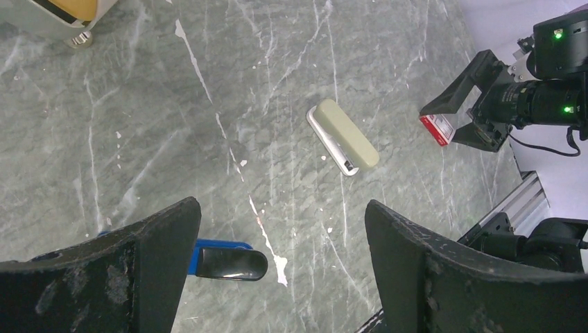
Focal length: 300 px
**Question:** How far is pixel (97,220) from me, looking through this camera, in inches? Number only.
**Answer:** 10.6

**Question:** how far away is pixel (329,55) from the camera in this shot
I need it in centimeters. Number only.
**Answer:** 43.5

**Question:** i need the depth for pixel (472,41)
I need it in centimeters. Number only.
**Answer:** 64.1

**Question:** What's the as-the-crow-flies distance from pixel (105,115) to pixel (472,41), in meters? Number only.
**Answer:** 0.707

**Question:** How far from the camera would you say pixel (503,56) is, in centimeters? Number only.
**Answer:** 65.4

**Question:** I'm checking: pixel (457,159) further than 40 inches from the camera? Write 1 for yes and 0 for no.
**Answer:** 0

